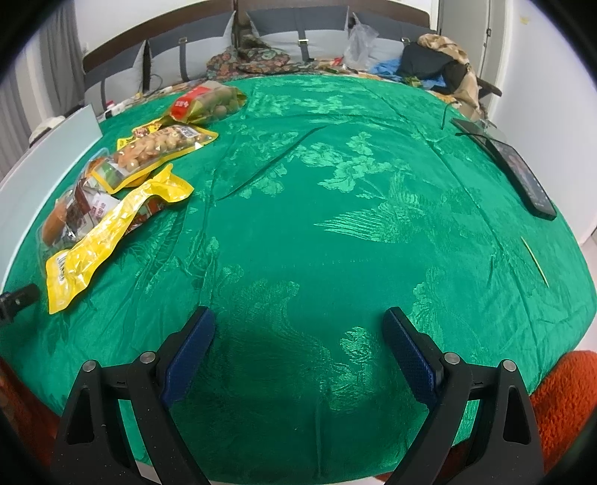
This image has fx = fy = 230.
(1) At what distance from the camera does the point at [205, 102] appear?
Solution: Roughly 0.247 metres from the viewpoint.
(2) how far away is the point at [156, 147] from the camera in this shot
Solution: I'd say 0.202 metres.
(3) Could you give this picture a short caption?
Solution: A gripper reaches over a bed where snack packets lie to one side.
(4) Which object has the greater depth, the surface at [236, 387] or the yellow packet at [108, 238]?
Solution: It's the yellow packet at [108, 238].
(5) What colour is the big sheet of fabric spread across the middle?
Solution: The fabric is green.
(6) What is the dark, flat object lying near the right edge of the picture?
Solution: It looks like a black phone.
